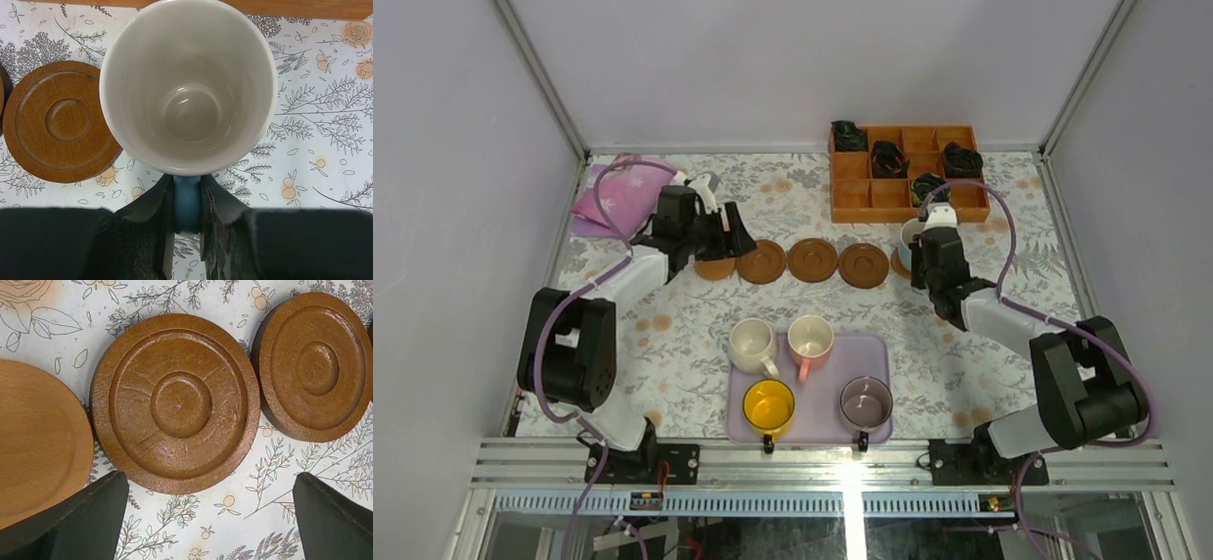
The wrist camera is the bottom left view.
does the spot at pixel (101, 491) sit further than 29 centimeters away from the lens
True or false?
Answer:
false
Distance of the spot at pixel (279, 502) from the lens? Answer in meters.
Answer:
0.274 meters
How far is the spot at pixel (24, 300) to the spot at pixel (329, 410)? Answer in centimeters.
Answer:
21.1 centimeters
